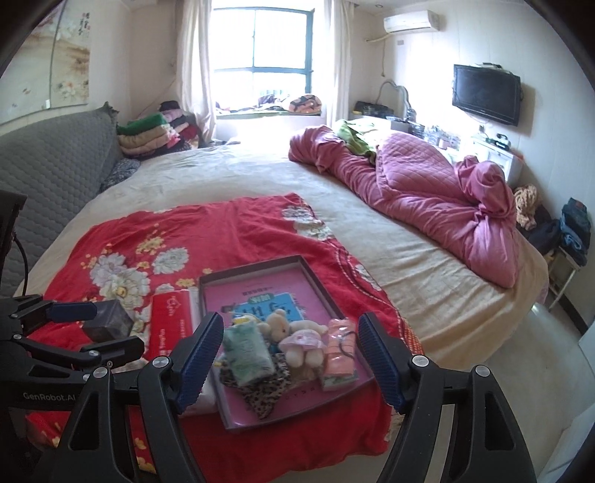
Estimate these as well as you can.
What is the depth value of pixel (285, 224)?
64.5 cm, roughly.

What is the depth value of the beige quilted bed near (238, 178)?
99.1 cm, roughly.

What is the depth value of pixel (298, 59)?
267.6 cm, roughly.

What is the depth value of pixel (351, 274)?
47.5 cm, roughly.

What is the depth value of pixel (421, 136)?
207.0 cm, roughly.

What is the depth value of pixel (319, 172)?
106.7 cm, roughly.

